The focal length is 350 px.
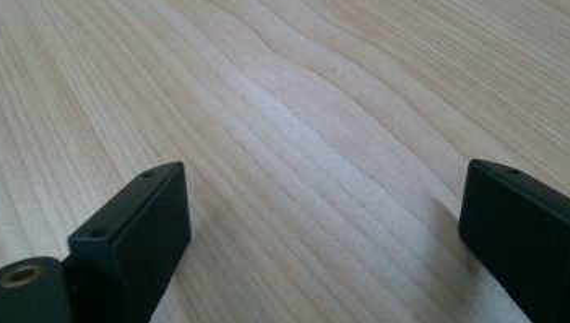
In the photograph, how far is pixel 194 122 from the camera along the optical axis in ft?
0.40

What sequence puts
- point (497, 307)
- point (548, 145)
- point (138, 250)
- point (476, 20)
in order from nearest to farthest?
point (138, 250)
point (497, 307)
point (548, 145)
point (476, 20)

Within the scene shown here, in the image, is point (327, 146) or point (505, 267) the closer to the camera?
point (505, 267)

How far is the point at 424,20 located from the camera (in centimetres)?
14.3

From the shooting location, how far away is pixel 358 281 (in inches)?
3.79

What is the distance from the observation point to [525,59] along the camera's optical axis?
0.13m

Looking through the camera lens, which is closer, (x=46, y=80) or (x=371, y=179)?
(x=371, y=179)

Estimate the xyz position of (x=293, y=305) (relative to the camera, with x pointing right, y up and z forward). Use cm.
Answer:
(0.2, -3.8, 9.4)

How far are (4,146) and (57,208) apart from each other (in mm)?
33

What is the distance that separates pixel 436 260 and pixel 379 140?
0.135ft

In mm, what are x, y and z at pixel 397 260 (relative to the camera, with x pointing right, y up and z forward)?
(31, -28, 99)

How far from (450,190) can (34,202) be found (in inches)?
5.02

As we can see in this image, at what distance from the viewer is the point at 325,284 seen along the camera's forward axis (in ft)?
0.32

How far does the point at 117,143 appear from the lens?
0.12 metres

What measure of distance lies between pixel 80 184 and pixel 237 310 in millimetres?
63

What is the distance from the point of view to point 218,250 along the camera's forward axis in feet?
0.33

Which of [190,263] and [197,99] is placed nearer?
[190,263]

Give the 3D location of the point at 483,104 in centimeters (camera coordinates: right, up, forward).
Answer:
(7.0, 2.0, 12.3)

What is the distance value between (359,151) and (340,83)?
2.9cm

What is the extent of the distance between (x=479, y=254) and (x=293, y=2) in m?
0.12

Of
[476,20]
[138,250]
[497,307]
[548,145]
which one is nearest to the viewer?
[138,250]

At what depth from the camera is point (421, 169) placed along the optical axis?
11.1 cm

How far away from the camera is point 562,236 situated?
59 mm
